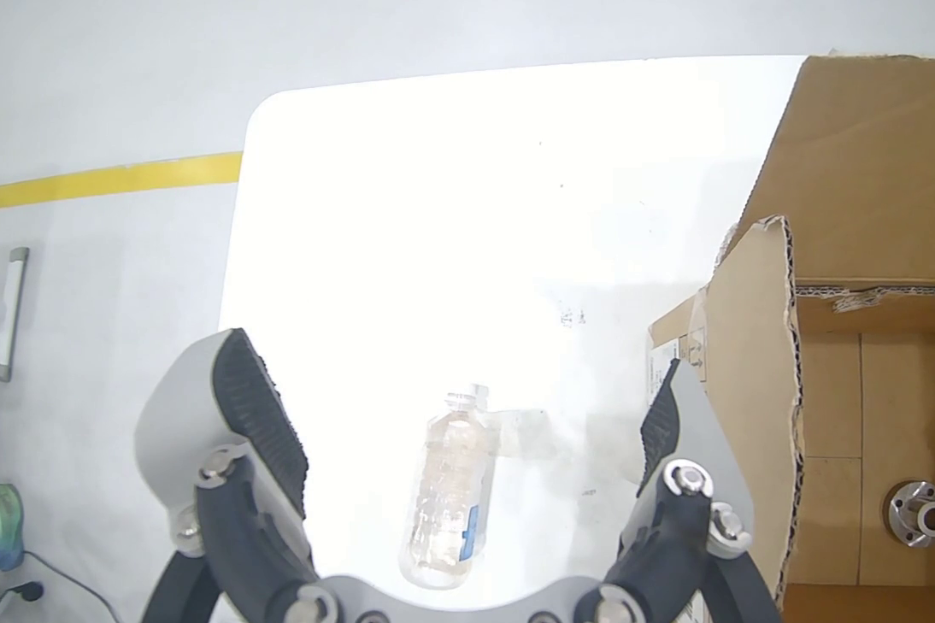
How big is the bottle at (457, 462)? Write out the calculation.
Real size ≈ 20.7 cm
Edge pixels: (431, 587), (474, 385)
Apparent size = √((474 - 431)² + (587 - 385)²) = 207 px
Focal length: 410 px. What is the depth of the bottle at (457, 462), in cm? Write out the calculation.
Distance = focal length × real size / apparent size = 410 × 20.7 / 207 = 41.0 cm
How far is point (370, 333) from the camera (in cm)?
44.3
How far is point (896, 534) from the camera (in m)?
0.316
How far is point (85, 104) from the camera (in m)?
1.391
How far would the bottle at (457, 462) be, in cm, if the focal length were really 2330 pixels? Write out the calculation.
Distance = focal length × real size / apparent size = 2330 × 20.7 / 207 = 233.0 cm
